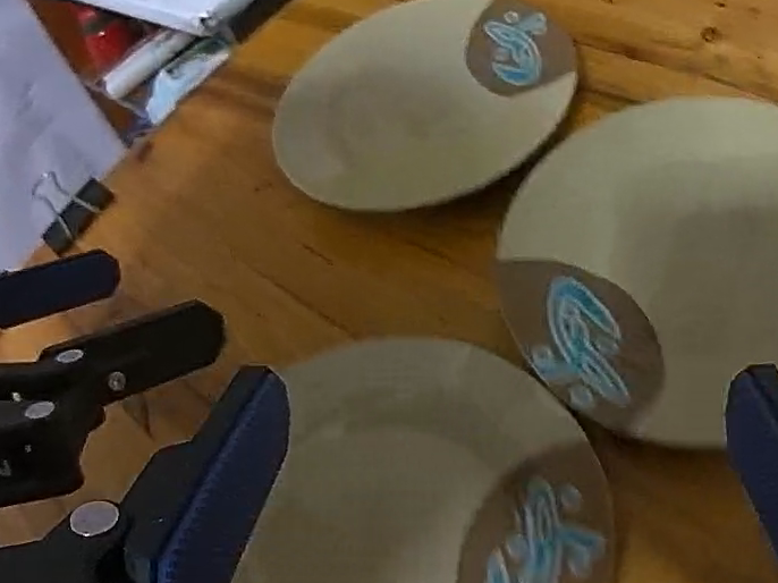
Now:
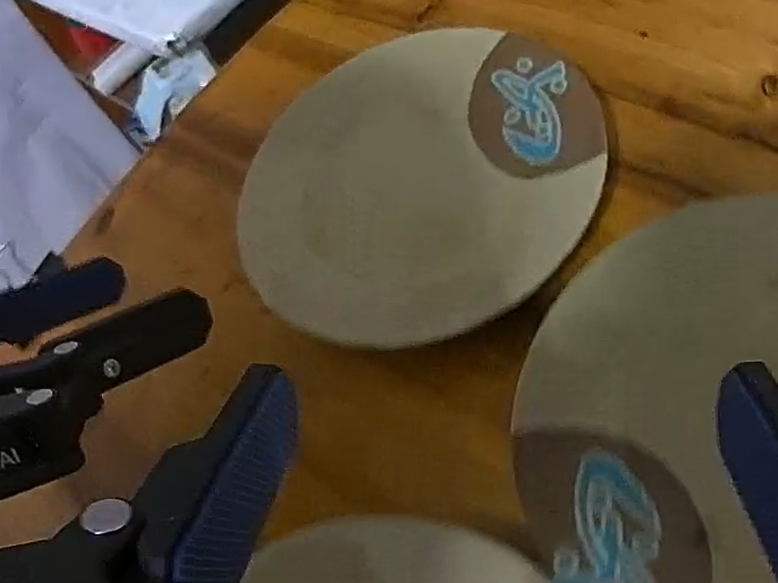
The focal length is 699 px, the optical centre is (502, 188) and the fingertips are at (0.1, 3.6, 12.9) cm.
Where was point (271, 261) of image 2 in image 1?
[298, 158]
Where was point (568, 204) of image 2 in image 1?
[544, 109]
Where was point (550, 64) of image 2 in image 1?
[533, 15]
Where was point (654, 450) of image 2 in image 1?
[612, 279]
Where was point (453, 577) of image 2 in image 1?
[444, 383]
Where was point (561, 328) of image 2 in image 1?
[536, 188]
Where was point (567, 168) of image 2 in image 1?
[543, 85]
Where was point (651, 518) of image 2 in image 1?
[611, 326]
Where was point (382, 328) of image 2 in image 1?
[387, 197]
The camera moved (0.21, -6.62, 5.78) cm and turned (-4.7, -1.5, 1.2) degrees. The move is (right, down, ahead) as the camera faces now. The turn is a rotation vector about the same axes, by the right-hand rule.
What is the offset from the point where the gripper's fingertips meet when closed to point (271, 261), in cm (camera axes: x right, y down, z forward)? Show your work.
In image 1: (298, 158)
Lens distortion: small
Corrected for the turn = (298, 158) rotated by (4.7, 1.5, -1.2) degrees = (315, 105)
Shift in y = 105 - 261 = -156 px
Pixels from centre = 105 - 188 = -83 px
Depth = (focal length × move down - pixels from centre × move ahead) / shift = (699 × (-6.62) - (-83) × 5.78) / (-156) = (-4627.38 - (-479.74)) / (-156) = -4147.64 / (-156) = 26.6 cm
Right of the camera ≈ -9.2 cm
Down from the camera ≈ 2.9 cm
Offset = (right, down, depth) - fingertips = (-9.2, 2.9, 26.6) - (0.1, 3.6, 12.9) = (-9.3, -0.7, 13.7) cm
Between the fingers? no
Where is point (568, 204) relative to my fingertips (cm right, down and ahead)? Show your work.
In image 1: (544, 109)
Lens distortion: small
Corrected for the turn = (544, 109) rotated by (4.7, 1.5, -1.2) degrees = (561, 49)
Shift in y = 49 - 204 = -155 px
Pixels from centre = 49 - 188 = -139 px
Depth = (focal length × move down - pixels from centre × move ahead) / shift = (699 × (-6.62) - (-139) × 5.78) / (-155) = (-4627.38 - (-803.42)) / (-155) = -3823.96 / (-155) = 24.7 cm
Right of the camera = (x - centre x) × depth / focal length = (568 - 502) × 24.7 / 699 = 2.3 cm
Down from the camera = (y - centre y) × depth / focal length = (204 - 188) × 24.7 / 699 = 0.6 cm
Offset = (right, down, depth) - fingertips = (2.3, 0.6, 24.7) - (0.1, 3.6, 12.9) = (2.2, -3.0, 11.8) cm
Between the fingers? no
